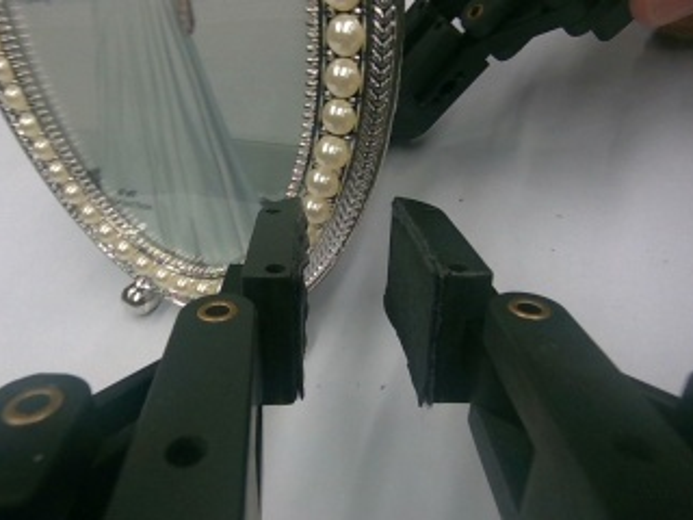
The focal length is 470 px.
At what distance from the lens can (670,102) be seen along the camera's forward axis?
0.182 m

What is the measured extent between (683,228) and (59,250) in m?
0.230

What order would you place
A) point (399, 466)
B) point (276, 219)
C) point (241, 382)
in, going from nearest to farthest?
point (241, 382) < point (276, 219) < point (399, 466)

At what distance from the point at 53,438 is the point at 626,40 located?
24.7 centimetres

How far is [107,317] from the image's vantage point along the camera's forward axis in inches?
6.61

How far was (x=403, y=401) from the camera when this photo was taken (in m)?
0.133

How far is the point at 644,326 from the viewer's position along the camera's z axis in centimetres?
13.4

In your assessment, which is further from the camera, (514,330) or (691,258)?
(691,258)

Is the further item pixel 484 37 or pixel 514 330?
pixel 484 37

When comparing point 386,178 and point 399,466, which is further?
point 386,178

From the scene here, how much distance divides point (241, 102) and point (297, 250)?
4.9 cm

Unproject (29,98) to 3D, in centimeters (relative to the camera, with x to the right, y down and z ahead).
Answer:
(-9.3, -4.7, 13.1)

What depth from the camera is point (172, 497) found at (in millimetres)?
45

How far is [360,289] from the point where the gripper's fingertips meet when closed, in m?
0.052

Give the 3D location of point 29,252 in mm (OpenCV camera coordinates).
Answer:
(-138, -3, 195)

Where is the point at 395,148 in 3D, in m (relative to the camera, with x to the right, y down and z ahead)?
(0.020, -0.046, 0.194)

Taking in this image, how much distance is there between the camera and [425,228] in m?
0.094

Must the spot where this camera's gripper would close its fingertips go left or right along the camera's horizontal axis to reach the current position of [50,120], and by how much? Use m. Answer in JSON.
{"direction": "left", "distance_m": 0.086}

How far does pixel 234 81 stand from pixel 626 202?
0.426ft

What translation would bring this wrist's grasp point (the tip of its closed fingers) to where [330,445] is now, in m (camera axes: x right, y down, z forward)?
(-0.003, 0.056, 0.022)

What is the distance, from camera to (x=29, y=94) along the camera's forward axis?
0.431 ft

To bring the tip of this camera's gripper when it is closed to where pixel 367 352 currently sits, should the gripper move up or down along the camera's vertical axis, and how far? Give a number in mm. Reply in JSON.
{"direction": "down", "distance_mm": 33}

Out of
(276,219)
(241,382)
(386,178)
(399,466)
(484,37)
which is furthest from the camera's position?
(386,178)

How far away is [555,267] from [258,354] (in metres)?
0.112

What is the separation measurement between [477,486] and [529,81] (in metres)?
0.163

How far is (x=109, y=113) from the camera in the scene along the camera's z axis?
13.3 centimetres

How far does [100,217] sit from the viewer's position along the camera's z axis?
144 millimetres
